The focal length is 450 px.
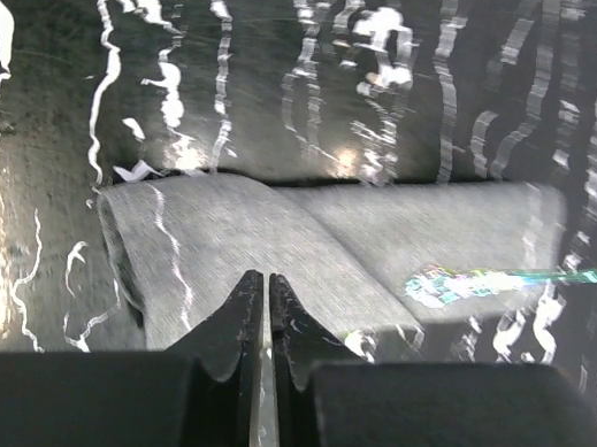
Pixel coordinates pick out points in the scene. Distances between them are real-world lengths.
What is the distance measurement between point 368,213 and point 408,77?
0.082 metres

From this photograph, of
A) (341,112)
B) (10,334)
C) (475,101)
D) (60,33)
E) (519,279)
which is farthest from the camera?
(519,279)

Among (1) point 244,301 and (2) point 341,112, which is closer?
(1) point 244,301

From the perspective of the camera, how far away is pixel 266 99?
0.227 m

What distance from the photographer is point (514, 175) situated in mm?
306

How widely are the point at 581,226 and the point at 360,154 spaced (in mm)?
204

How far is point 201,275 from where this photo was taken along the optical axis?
0.197 metres

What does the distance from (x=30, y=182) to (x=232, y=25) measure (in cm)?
11.8

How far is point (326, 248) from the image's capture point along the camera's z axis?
0.751ft

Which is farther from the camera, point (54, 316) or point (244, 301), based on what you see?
point (54, 316)

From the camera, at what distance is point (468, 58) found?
26.8 cm

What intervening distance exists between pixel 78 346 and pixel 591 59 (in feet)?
1.187

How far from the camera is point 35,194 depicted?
0.195 meters

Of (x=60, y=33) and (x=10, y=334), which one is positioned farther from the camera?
(x=10, y=334)

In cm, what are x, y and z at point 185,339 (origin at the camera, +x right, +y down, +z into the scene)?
(-2.3, 2.4, 9.0)

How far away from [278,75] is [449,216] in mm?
128

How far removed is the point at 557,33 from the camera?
0.952 feet

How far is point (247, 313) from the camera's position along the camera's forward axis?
4.18 inches

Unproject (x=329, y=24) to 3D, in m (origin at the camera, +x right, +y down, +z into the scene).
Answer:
(0.016, -0.102, 0.230)

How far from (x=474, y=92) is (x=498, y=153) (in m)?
0.045

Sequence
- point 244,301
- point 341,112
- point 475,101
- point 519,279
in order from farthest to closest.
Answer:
point 519,279 → point 475,101 → point 341,112 → point 244,301

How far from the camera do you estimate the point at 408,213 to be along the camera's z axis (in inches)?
10.07

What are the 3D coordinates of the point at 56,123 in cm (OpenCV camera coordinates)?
(-10.7, -4.4, 19.2)
